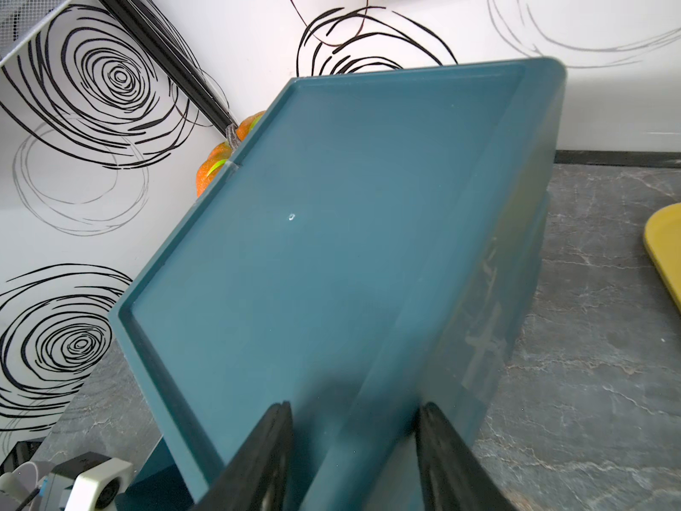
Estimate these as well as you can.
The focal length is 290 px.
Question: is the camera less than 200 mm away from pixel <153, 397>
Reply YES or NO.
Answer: YES

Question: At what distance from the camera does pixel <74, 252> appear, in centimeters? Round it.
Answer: 58 cm

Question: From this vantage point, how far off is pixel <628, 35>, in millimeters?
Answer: 248 mm

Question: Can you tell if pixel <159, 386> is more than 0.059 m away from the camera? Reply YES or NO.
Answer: YES

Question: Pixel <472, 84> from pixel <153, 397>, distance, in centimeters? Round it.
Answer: 20 cm

